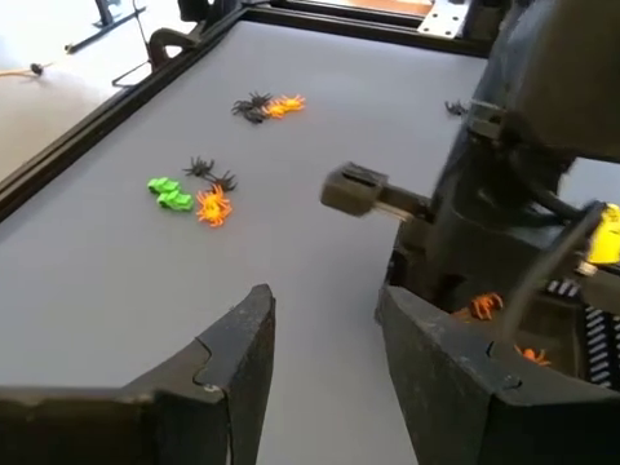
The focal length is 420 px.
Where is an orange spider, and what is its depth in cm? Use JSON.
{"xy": [216, 207], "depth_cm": 39.4}
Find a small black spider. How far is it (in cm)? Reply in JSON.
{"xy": [199, 169], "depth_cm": 43.5}
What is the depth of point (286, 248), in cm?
36.3
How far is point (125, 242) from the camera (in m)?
0.374
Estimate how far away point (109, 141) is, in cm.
48.0
